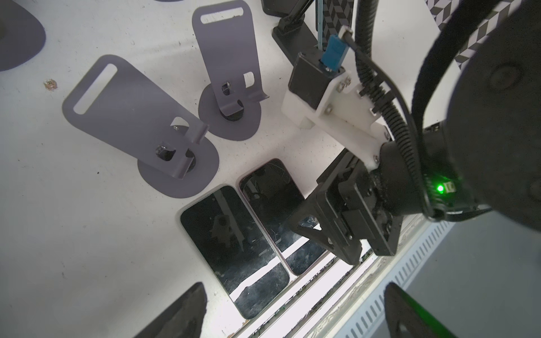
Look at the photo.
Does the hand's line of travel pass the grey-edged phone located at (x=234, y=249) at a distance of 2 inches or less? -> no
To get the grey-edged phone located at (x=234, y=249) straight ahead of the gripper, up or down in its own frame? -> down
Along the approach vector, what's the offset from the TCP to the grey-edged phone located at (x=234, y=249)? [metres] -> 0.114 metres
